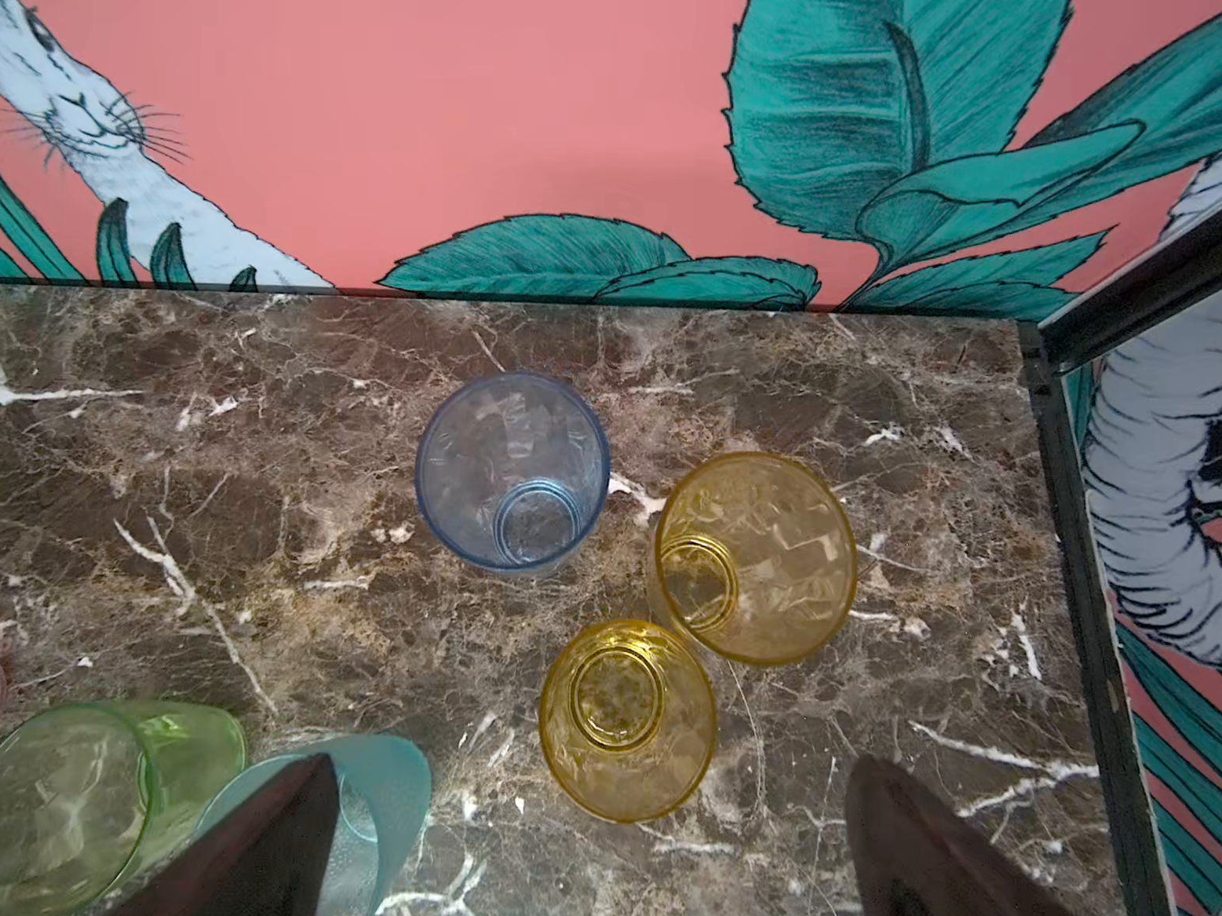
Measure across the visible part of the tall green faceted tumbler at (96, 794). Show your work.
True span ≈ 8.4 cm
Endpoints: (44, 711), (144, 869)
Span in the image = √((144 - 44)² + (869 - 711)²) = 187 px
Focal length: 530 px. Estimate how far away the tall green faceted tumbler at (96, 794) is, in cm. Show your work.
Distance from the camera = focal length × true span / span in the image = 530 × 8.4 / 187 = 23.8 cm
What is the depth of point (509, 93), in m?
0.272
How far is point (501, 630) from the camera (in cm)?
34.5
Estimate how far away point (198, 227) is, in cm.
36.4
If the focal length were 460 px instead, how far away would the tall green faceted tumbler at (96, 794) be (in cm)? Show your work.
Distance from the camera = focal length × true span / span in the image = 460 × 8.4 / 187 = 20.7 cm
